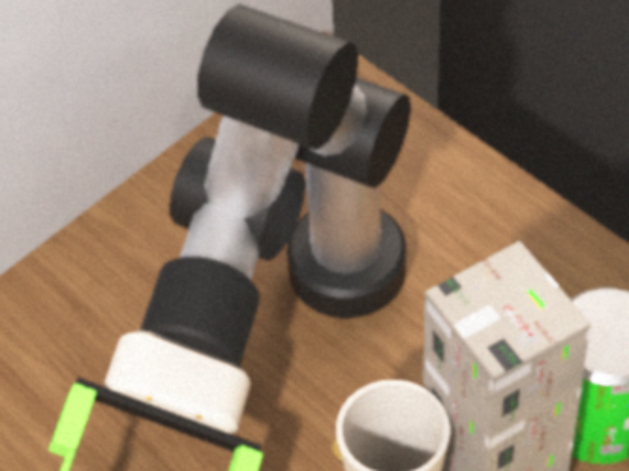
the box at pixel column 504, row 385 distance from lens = 97.3 centimetres.
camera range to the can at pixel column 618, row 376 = 106.6 centimetres.
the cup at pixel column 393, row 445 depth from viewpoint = 111.8 centimetres.
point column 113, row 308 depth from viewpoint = 124.6 centimetres.
